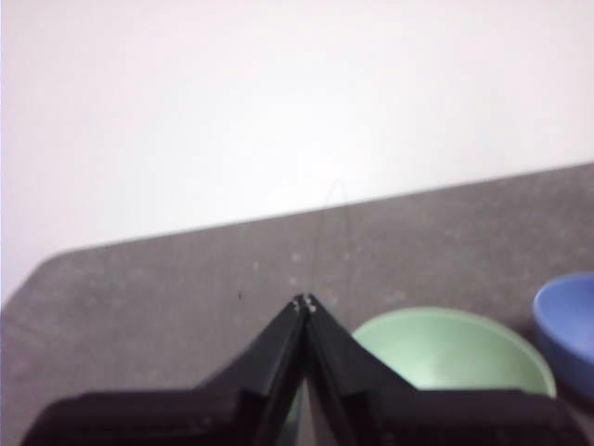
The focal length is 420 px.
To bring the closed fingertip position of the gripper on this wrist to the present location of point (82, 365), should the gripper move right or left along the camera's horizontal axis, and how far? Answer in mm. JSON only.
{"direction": "left", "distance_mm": 252}

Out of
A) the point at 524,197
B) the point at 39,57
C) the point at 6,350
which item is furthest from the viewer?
the point at 524,197

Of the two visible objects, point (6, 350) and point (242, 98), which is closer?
point (6, 350)

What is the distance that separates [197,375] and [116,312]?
0.198m

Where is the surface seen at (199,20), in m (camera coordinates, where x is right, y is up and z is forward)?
(-0.173, 0.333, 0.697)

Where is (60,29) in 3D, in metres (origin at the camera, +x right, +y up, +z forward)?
(-0.385, 0.307, 0.668)

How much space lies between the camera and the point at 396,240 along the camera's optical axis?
69.2 cm

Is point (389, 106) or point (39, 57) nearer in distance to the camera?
point (39, 57)

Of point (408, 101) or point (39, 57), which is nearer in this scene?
point (39, 57)

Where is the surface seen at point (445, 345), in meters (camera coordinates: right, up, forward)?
(0.126, -0.109, 0.379)

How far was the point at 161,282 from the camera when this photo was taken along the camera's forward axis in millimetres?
647

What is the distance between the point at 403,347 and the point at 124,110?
2.002ft

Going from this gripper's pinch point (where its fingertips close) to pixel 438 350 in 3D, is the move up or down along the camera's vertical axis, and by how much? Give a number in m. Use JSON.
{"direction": "down", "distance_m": 0.088}

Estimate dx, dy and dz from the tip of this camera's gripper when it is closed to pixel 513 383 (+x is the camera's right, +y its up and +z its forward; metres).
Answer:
(0.162, -0.097, 0.195)

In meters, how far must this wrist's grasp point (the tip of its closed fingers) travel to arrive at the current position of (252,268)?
0.531

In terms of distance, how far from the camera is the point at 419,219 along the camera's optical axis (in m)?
0.757

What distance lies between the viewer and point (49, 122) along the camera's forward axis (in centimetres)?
71.5

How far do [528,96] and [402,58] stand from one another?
11.18 inches

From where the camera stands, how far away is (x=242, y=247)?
2.393 ft

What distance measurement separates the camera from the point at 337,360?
0.291ft

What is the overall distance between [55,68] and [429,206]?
69.1 centimetres

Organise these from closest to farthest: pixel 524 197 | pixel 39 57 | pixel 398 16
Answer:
pixel 39 57
pixel 398 16
pixel 524 197

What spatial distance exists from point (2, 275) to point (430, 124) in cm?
86.9

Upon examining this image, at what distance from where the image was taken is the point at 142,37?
692mm

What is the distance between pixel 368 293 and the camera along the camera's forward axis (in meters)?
0.557

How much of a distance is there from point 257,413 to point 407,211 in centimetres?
76.3

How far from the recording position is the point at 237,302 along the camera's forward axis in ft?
1.868
